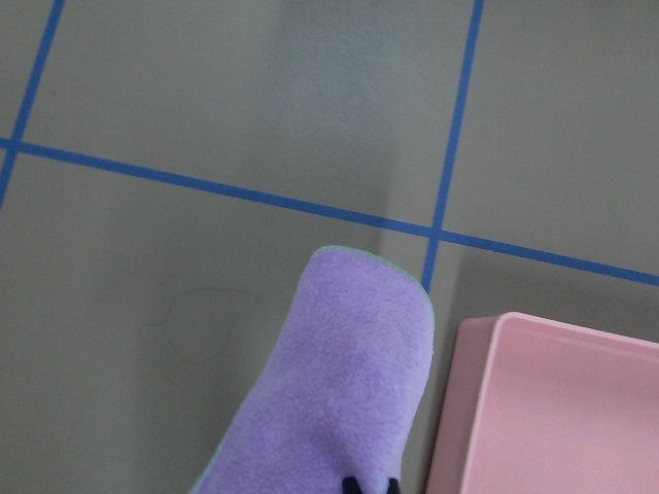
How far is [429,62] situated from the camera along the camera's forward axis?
0.47m

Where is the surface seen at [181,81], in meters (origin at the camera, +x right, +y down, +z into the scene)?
(-0.142, -0.156, 0.454)

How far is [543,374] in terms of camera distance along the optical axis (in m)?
0.45

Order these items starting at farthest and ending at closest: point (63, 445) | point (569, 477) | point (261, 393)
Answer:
1. point (569, 477)
2. point (63, 445)
3. point (261, 393)

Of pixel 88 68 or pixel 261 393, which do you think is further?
pixel 88 68

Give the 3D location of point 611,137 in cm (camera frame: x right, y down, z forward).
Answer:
(28.4, -11.0, 48.1)

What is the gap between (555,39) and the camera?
48.7cm

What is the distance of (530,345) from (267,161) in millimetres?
306

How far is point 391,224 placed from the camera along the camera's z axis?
0.46 meters

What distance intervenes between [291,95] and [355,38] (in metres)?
0.09

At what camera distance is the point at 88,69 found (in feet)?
1.47

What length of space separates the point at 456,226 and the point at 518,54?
191 mm

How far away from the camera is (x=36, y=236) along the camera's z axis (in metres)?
0.43

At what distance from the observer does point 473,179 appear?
46.6 centimetres

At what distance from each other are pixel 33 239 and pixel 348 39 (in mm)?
349

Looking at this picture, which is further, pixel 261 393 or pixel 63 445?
pixel 63 445

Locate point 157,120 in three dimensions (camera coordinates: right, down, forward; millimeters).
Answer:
(-164, -117, 449)

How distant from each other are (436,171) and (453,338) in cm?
16.1

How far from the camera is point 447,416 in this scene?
0.42 m

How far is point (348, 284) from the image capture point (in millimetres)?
245

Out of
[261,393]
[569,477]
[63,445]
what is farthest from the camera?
[569,477]

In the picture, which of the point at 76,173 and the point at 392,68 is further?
the point at 392,68

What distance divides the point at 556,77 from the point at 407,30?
0.523ft
